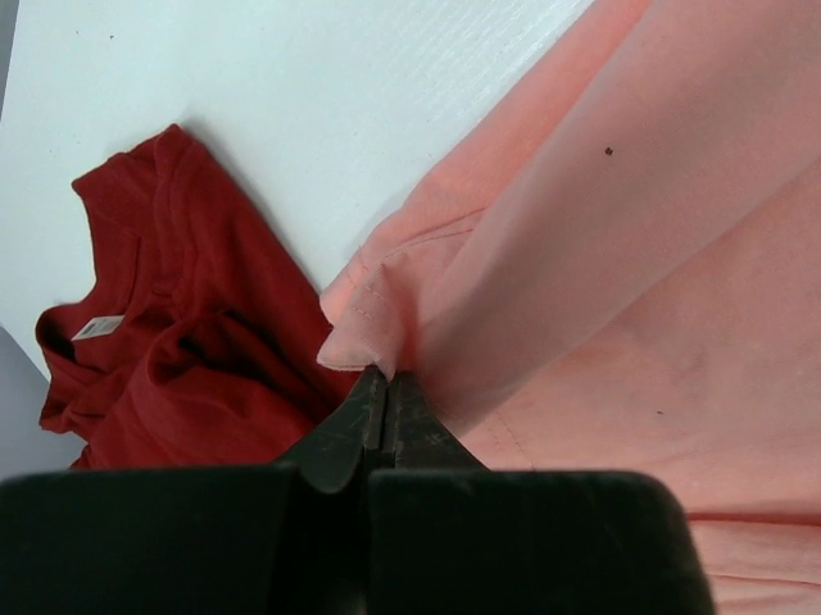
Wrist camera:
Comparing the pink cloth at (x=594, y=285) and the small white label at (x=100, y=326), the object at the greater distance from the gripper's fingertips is the small white label.
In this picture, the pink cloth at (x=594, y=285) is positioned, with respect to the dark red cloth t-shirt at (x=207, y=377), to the right.
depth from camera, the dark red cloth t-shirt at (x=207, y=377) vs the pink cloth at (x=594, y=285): farther
